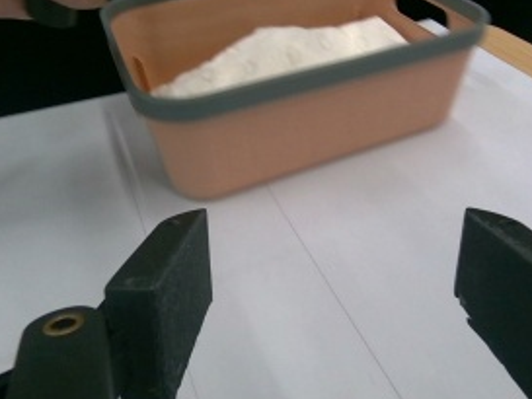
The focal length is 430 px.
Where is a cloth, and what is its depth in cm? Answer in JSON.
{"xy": [285, 49], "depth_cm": 37.6}
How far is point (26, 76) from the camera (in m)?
0.936
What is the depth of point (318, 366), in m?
0.223
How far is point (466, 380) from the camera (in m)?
0.216
